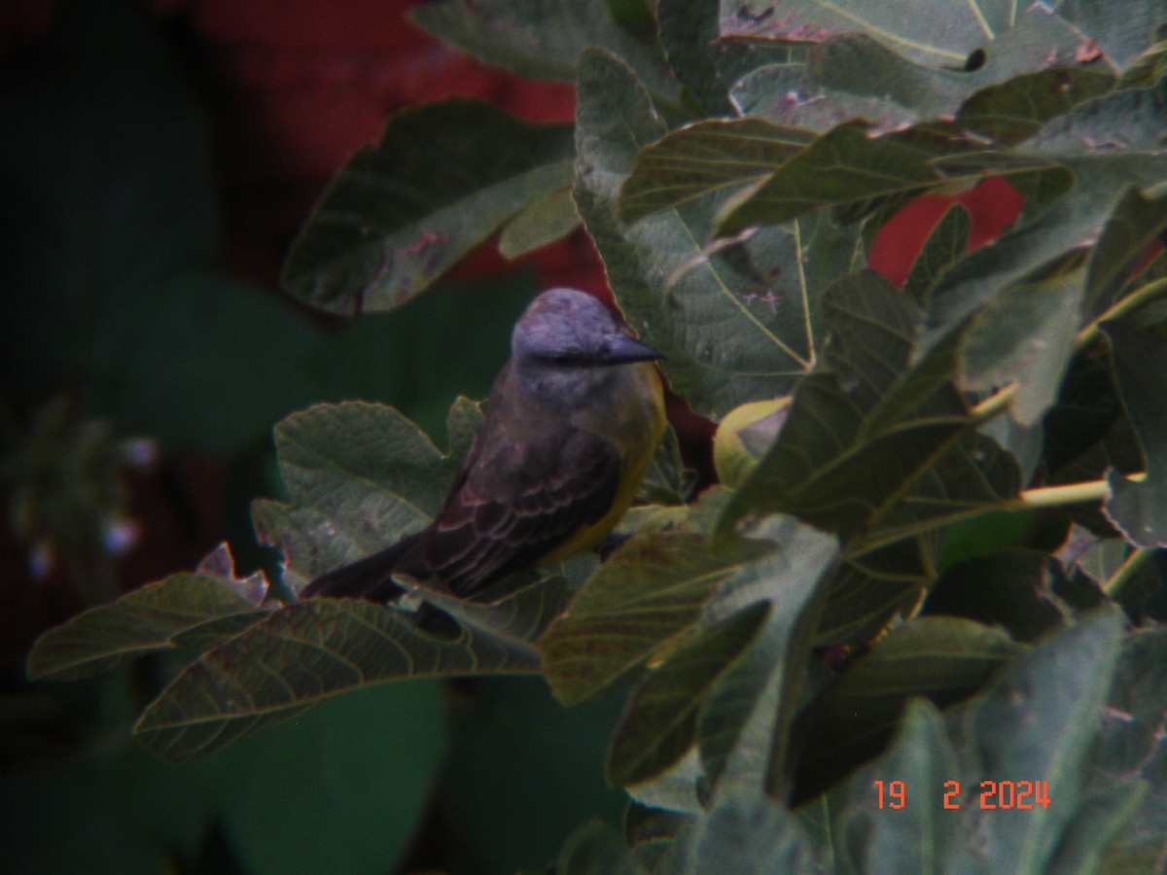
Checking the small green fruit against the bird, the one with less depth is the small green fruit.
